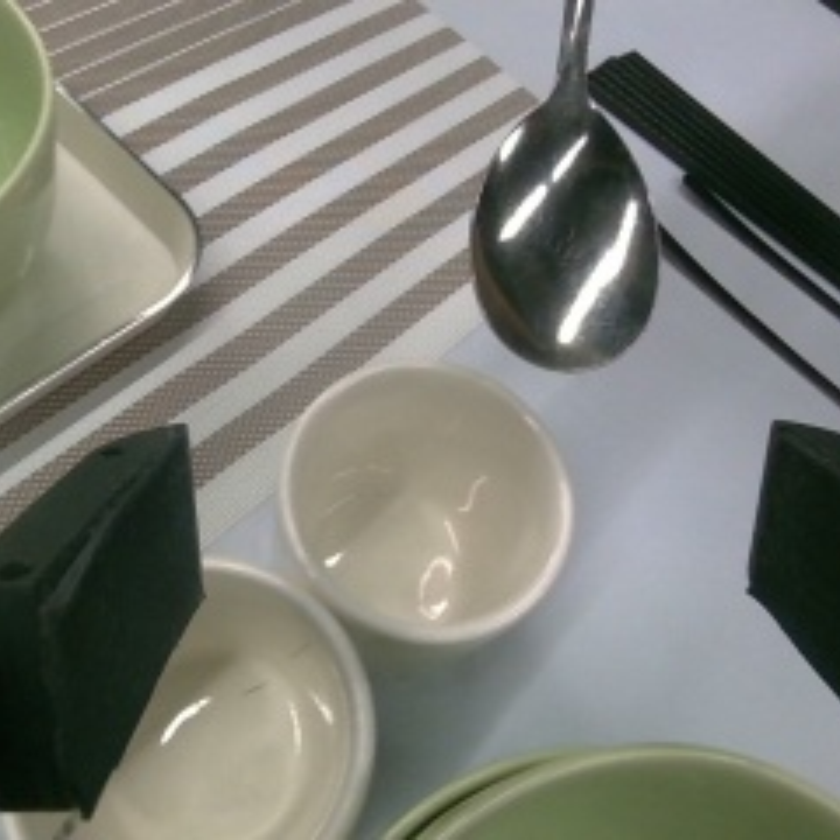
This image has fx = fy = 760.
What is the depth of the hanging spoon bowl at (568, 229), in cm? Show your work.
True span ~ 3.0 cm
Opposite edges: (476, 214), (637, 168)
Span in pixels = sqrt((637 - 476)**2 + (214 - 168)**2) = 167 px
Depth = focal length * true span / span in pixels = 760 * 3.0 / 167 = 13.7 cm
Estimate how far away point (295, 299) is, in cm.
25.5
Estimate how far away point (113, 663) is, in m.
0.074
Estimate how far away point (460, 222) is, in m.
0.284
